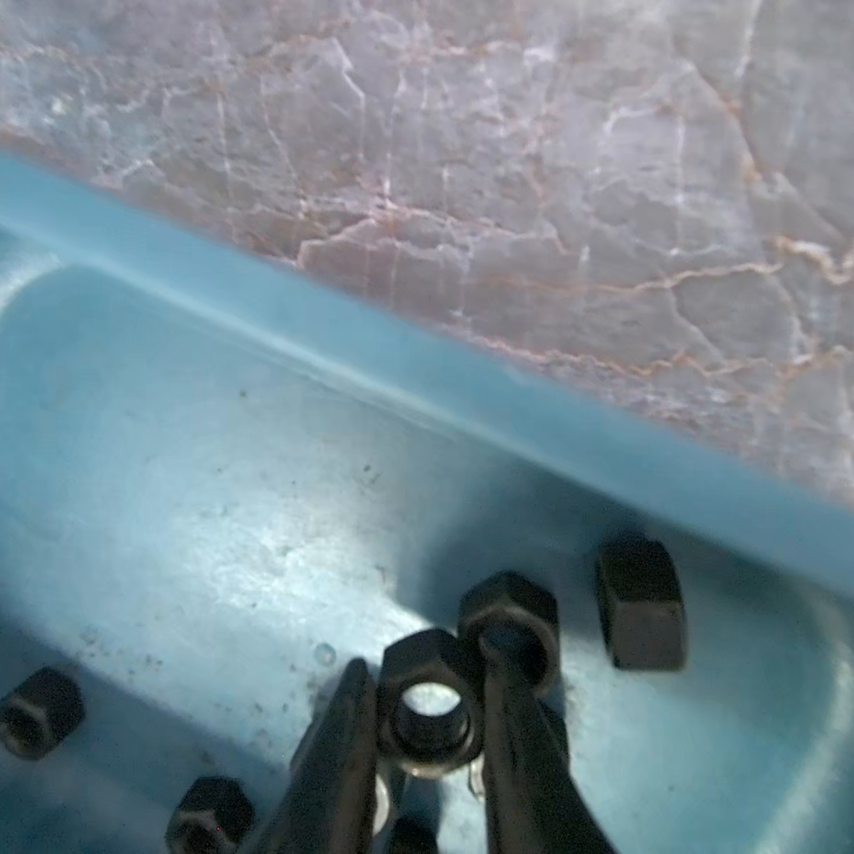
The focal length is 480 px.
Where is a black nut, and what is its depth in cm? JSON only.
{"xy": [38, 713], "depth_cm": 12.1}
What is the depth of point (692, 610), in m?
0.096
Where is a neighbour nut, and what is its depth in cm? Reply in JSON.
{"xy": [635, 571], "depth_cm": 8.9}
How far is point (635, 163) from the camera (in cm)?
8.8
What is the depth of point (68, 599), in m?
0.122
